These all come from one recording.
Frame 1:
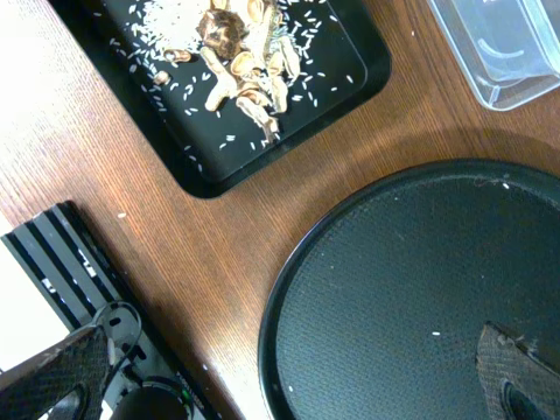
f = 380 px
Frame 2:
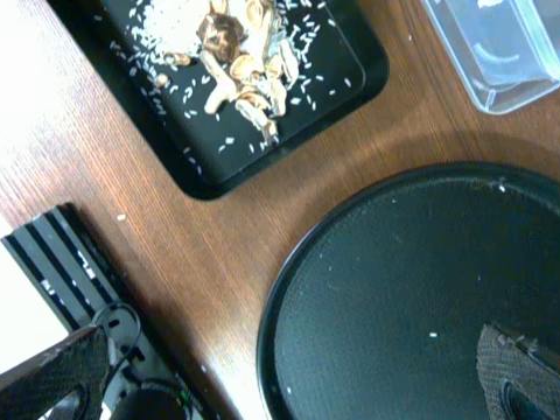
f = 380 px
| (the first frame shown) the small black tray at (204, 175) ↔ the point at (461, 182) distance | 8.9 in. |
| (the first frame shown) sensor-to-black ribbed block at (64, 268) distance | 13.5 in. |
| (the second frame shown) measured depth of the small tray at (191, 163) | 13.2 in. |
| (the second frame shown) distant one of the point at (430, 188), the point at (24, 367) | The point at (430, 188). |
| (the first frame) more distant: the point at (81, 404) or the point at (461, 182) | The point at (461, 182). |
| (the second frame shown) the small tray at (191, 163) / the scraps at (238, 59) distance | 3.8 in. |
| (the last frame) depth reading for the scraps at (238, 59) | 12.0 in. |
